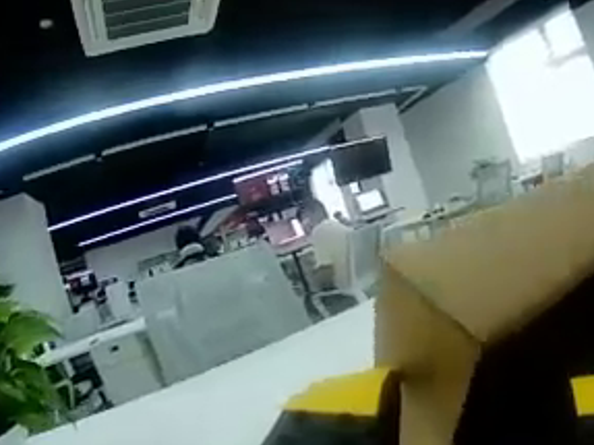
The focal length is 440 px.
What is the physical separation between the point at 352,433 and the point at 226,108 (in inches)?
197.75

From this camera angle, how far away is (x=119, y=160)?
514.4cm

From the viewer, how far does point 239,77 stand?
391.3 centimetres

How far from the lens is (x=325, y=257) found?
2.931 metres

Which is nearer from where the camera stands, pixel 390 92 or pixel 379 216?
pixel 379 216

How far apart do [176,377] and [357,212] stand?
2.878 meters

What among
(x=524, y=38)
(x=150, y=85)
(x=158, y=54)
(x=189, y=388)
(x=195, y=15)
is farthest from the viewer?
(x=524, y=38)

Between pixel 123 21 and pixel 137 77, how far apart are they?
992 millimetres

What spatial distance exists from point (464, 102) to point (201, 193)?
373.4cm

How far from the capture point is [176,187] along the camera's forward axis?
5.846 metres

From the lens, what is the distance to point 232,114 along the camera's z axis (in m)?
5.041

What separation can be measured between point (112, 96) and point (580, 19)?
15.518 feet

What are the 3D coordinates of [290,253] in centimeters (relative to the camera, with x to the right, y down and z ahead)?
(-5.5, 24.2, 346.7)

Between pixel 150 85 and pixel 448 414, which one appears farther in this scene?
pixel 150 85

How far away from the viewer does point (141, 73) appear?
3.252m

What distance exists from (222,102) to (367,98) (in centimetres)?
196.1

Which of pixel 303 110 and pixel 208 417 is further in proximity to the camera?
pixel 303 110

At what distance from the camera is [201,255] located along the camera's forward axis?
2751 mm

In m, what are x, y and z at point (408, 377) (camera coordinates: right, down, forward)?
(0.028, 0.043, 0.113)

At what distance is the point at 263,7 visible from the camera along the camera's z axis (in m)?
2.966

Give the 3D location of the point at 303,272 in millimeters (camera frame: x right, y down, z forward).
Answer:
(39, 376, 3348)

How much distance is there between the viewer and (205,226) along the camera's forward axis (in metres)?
5.861

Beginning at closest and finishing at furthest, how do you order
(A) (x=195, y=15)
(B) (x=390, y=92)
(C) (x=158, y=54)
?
(A) (x=195, y=15) → (C) (x=158, y=54) → (B) (x=390, y=92)
